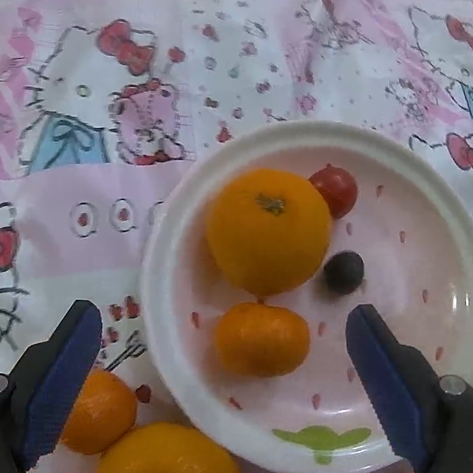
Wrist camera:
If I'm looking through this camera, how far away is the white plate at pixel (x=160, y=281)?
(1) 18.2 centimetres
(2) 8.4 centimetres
1
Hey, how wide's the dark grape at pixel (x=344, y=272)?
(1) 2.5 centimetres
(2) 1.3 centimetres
1
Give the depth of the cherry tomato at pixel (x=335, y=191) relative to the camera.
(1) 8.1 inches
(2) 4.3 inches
1
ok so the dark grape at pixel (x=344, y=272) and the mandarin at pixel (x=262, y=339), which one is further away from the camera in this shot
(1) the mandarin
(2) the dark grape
2
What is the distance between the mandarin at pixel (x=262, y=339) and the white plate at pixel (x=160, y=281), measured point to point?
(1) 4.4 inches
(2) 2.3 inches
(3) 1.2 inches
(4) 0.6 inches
2
